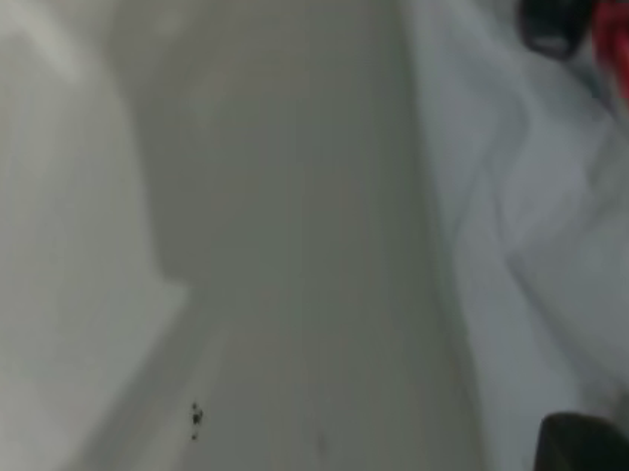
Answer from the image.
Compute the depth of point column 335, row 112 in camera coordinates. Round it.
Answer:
24 centimetres
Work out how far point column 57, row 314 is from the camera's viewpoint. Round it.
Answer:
19 centimetres
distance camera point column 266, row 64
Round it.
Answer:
24 centimetres
